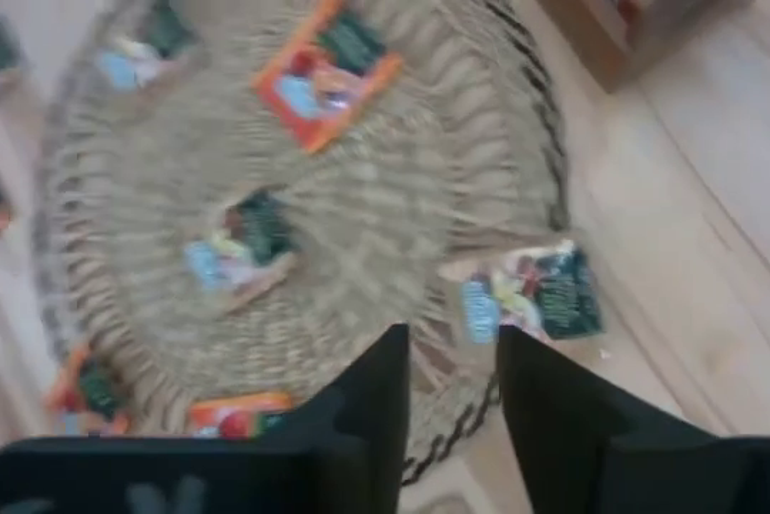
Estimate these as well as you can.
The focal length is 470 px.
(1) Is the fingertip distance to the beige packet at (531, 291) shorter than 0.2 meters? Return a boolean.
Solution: True
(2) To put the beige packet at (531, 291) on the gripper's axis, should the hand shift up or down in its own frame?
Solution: Down
